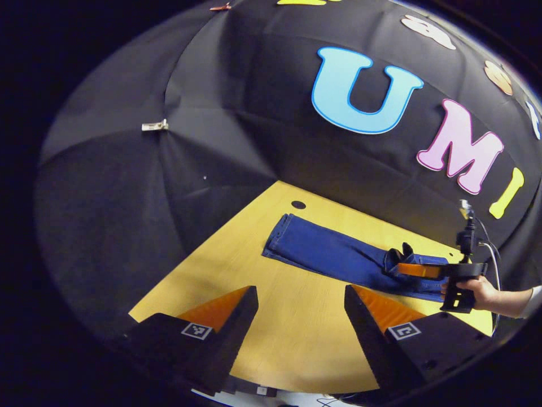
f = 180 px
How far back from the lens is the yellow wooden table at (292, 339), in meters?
0.224 meters, roughly.

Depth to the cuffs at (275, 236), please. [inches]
Roughly 17.6 inches from the viewpoint.

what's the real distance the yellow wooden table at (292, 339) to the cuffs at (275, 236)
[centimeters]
About 27.9 centimeters.

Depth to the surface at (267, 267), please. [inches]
Depth: 14.4 inches.

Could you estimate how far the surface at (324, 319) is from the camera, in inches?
The surface at (324, 319) sits about 10.5 inches away.

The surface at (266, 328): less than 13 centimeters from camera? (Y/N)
N

